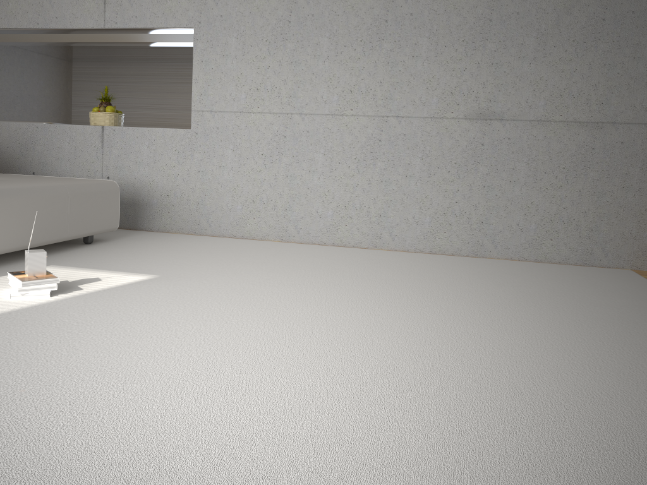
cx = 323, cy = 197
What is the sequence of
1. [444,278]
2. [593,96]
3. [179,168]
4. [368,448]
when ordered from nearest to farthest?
[368,448] → [444,278] → [593,96] → [179,168]

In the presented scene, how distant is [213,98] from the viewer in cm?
526

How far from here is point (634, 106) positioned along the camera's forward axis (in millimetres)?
4489

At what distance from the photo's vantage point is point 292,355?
2.27 meters

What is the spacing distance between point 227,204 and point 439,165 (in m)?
1.99

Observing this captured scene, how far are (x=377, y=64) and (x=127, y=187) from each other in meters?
2.70

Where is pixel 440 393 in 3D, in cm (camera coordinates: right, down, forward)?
(41, 69, 195)

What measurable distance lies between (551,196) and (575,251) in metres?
0.50

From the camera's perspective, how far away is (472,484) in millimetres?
1414

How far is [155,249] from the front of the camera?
452 cm

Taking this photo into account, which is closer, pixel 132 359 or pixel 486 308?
pixel 132 359

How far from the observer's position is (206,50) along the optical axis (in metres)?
5.24

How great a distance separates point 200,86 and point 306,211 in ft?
5.11

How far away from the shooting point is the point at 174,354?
2.21 m

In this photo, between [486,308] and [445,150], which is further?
[445,150]

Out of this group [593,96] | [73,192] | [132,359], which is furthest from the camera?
[593,96]

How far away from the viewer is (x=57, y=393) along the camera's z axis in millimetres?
1818

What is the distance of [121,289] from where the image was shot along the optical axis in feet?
10.5

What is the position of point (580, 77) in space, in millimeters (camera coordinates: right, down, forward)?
(2096, -984, 4559)

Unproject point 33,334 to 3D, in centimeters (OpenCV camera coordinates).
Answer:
(-123, 58, 237)

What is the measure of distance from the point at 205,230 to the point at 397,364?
11.4ft

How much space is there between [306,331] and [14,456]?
135cm

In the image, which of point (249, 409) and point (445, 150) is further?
point (445, 150)
